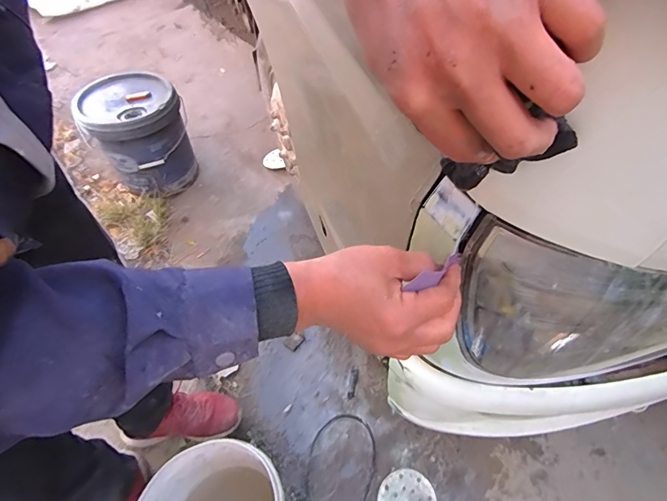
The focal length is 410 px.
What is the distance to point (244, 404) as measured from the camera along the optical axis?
3.885 feet

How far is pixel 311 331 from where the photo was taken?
1277 mm

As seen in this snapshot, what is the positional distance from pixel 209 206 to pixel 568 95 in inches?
60.11

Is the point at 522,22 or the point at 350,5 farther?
the point at 350,5

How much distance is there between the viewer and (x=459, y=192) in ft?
1.12

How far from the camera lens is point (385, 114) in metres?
0.41

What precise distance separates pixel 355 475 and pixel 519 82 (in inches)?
43.45

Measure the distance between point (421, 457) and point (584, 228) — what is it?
0.95 metres

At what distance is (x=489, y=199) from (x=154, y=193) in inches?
58.63

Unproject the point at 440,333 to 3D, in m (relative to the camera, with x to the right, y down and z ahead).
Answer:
(0.096, 0.072, 0.357)

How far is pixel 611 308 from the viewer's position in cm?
36.5

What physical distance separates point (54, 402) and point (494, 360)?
44.1 centimetres

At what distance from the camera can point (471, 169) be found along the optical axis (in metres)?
0.26

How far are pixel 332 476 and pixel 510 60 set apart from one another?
112.0 cm

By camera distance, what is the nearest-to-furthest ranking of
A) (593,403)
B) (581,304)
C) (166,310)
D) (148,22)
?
(166,310)
(581,304)
(593,403)
(148,22)

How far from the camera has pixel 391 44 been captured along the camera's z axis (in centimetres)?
18.3

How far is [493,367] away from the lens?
1.718ft

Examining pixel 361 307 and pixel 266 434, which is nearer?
pixel 361 307

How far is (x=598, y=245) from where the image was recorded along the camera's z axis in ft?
0.99

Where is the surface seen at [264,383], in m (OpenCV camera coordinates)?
(-0.184, 0.368, 1.227)

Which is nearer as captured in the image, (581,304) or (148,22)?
(581,304)

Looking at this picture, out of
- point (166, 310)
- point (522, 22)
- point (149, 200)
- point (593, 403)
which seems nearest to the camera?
point (522, 22)

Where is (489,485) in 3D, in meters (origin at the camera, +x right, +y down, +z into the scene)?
(0.394, 0.579, 1.027)
